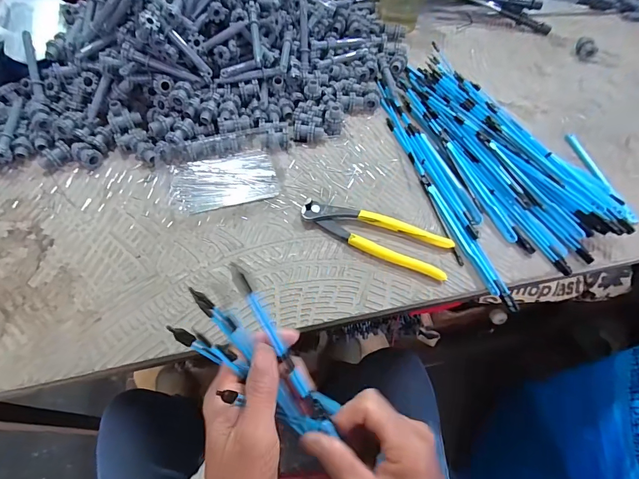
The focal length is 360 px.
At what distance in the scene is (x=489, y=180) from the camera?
43.8 centimetres

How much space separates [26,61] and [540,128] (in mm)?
695

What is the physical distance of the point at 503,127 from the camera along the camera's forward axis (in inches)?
18.15

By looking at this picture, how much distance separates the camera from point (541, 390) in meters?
0.771

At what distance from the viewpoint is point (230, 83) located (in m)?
0.469

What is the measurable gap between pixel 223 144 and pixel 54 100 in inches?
9.56

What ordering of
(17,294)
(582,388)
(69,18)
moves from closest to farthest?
(17,294)
(69,18)
(582,388)

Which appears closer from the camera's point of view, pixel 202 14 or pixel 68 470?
pixel 202 14

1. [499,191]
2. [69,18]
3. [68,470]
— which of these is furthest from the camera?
[68,470]

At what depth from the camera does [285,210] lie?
419 mm

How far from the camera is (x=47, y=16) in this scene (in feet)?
1.585

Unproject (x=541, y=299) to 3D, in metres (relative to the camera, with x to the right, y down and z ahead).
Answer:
(0.391, 0.107, 0.666)

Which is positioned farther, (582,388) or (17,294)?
(582,388)

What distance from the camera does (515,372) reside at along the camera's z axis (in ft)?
3.550

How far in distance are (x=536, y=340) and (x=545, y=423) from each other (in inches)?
14.52

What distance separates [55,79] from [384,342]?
2.756ft

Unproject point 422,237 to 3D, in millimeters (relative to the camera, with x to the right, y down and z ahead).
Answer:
(113, -3, 406)

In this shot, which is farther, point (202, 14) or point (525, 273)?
point (202, 14)

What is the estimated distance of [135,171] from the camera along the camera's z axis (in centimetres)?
43.3

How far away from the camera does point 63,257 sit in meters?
0.368

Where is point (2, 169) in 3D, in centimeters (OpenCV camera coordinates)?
(-39.0, -8.6, 41.8)

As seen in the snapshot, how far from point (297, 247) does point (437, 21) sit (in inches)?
19.79

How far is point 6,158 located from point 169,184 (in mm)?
197
